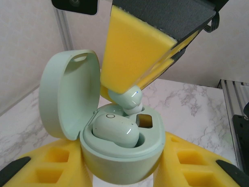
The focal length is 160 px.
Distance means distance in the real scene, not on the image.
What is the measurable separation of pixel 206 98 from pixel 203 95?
0.052 feet

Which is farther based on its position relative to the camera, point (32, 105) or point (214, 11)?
point (32, 105)

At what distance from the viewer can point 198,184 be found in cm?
5.7

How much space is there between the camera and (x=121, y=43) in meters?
0.073

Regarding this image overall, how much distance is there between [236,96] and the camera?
1.873 ft

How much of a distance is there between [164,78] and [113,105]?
0.678 m

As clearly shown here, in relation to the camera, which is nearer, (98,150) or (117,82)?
(98,150)

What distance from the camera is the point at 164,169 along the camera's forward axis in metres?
0.061

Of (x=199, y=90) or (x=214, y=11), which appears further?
(x=199, y=90)

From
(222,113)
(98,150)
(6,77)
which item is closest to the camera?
(98,150)

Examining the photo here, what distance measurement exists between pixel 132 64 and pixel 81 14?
73.6 cm

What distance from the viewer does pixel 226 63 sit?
0.614 m

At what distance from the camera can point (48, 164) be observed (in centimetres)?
5.6

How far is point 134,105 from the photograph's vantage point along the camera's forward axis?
0.086 m

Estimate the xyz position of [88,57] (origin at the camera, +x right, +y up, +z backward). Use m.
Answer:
(-0.020, 0.020, -0.089)

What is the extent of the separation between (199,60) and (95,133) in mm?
671

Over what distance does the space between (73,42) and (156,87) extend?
19.10 inches

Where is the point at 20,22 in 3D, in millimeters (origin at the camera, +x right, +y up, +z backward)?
(-376, 257, -556)

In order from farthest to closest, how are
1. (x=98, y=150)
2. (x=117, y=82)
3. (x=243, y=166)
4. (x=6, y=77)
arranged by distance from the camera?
(x=6, y=77) → (x=243, y=166) → (x=117, y=82) → (x=98, y=150)

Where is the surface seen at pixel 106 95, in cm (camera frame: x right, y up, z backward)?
(-1.1, -0.1, -9.9)

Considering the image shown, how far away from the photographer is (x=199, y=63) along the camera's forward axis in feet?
2.130

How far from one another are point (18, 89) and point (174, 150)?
0.696m

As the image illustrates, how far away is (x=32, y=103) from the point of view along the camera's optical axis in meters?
0.568
